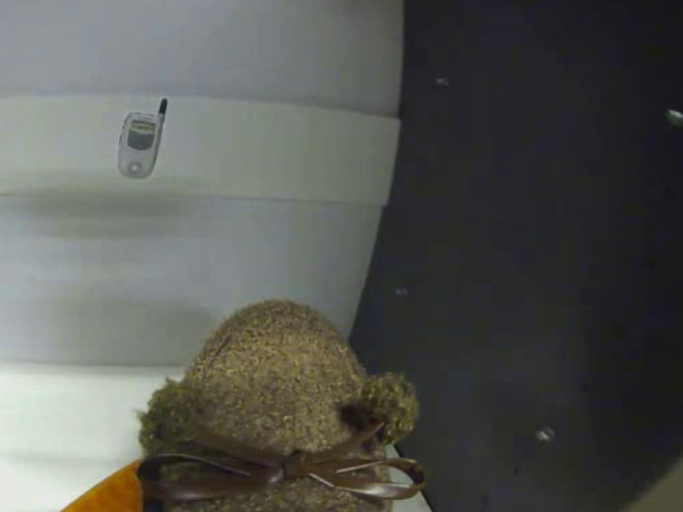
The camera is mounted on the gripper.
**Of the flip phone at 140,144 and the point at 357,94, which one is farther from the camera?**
the point at 357,94

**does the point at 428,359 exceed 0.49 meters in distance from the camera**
no

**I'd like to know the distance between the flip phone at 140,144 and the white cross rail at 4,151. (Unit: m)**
0.09 meters

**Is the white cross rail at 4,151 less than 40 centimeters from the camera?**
yes

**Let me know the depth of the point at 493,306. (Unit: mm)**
231 millimeters

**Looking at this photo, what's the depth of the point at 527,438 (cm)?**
19 centimeters

